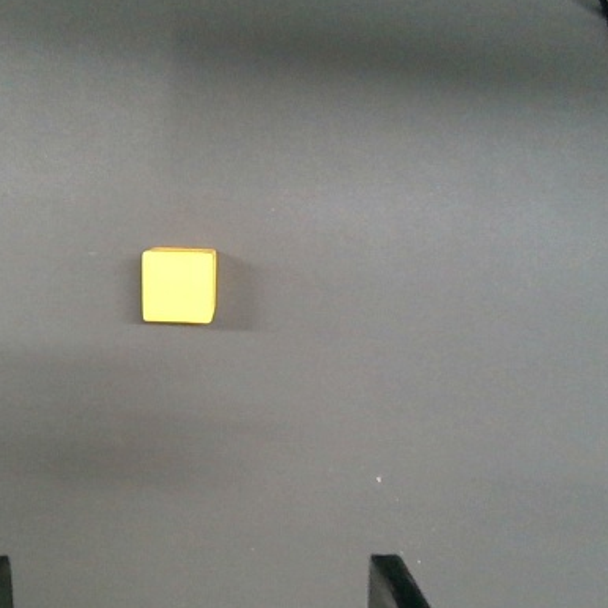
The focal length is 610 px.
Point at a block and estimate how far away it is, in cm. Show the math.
Position in the image: (177, 276)
Edges: (179, 248), (179, 322)
Apparent size = 322 - 248 = 74 px
Physical size ≈ 5.2 cm
Depth = focal length × physical size / apparent size = 610 × 5.2 / 74 = 42.9 cm
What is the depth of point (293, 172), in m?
0.461
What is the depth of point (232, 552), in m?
0.534
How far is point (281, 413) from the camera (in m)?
0.504
